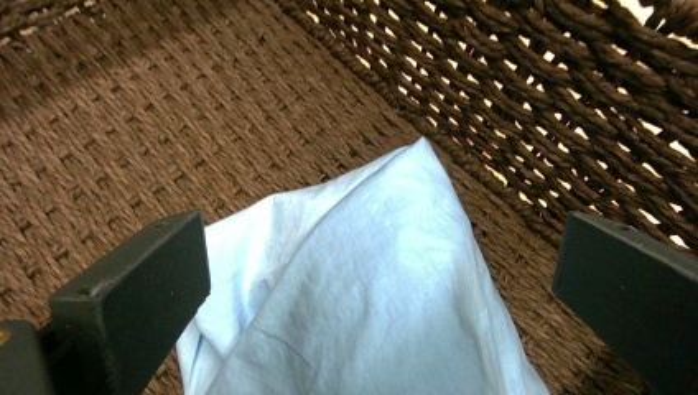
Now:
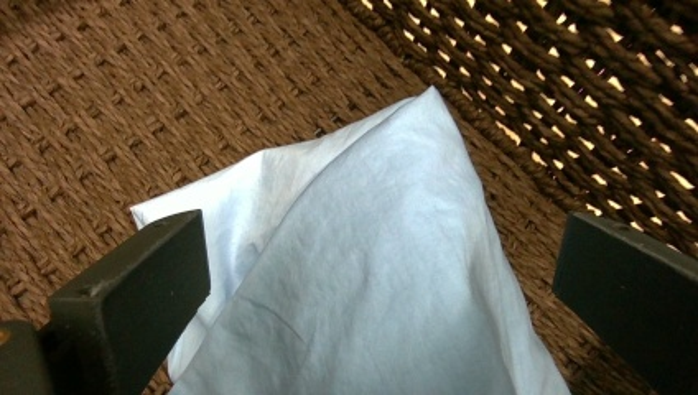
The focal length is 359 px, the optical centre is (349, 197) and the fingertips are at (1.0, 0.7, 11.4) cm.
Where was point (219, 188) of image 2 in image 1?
[233, 229]
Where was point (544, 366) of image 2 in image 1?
[536, 393]
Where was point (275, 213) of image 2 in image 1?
[285, 251]
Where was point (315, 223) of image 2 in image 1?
[321, 259]
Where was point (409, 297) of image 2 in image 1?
[404, 324]
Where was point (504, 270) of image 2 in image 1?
[494, 302]
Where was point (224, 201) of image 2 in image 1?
[238, 242]
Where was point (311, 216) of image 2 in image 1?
[318, 254]
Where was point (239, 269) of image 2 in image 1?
[252, 303]
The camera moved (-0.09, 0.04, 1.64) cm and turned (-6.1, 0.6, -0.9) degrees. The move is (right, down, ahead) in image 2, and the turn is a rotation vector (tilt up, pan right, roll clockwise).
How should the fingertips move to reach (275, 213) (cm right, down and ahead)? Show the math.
In image 1: (285, 251)
Lens distortion: small
Corrected for the turn = (285, 251) rotated by (6.1, -0.6, 0.9) degrees = (281, 211)
Disparity in x = 281 − 275 = 6 px, too small to triangulate
Depth by eye ≈ 14.2 cm
Right of the camera = (x − centre x) × depth ÷ focal length = (275 − 349) × 14.2 ÷ 359 = -2.9 cm
Down from the camera = (y − centre y) × depth ÷ focal length = (213 − 197) × 14.2 ÷ 359 = 0.6 cm
Offset = (right, down, depth) − fingertips = (-2.9, 0.6, 14.2) − (1.0, 0.7, 11.4) = (-3.9, -0.1, 2.8) cm
Between the fingers? no
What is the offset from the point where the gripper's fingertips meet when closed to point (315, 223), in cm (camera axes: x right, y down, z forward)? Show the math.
In image 1: (321, 259)
Lens distortion: small
Corrected for the turn = (321, 259) rotated by (6.1, -0.6, 0.9) degrees = (317, 220)
Disparity in y = 220 − 223 = -3 px, too small to triangulate
Depth by eye ≈ 11.9 cm
Right of the camera = (x − centre x) × depth ÷ focal length = (315 − 349) × 11.9 ÷ 359 = -1.1 cm
Down from the camera = (y − centre y) × depth ÷ focal length = (223 − 197) × 11.9 ÷ 359 = 0.9 cm
Offset = (right, down, depth) − fingertips = (-1.1, 0.9, 11.9) − (1.0, 0.7, 11.4) = (-2.1, 0.2, 0.5) cm
Between the fingers? maybe
